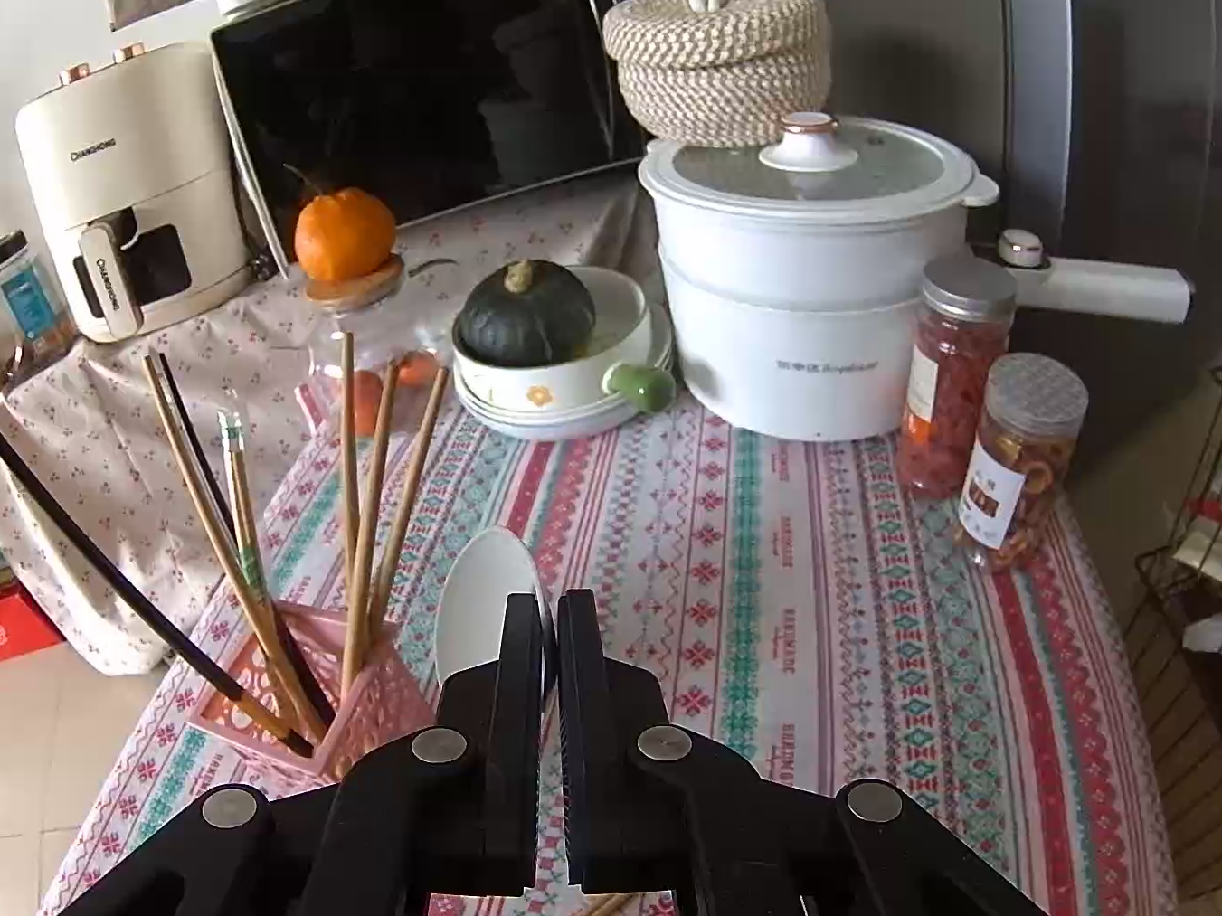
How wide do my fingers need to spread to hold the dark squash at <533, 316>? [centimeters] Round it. 10 centimeters.
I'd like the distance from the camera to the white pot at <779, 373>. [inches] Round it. 16 inches.
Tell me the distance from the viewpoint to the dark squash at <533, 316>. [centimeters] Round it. 47 centimeters.
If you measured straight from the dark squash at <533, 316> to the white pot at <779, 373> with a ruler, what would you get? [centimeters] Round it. 18 centimeters.
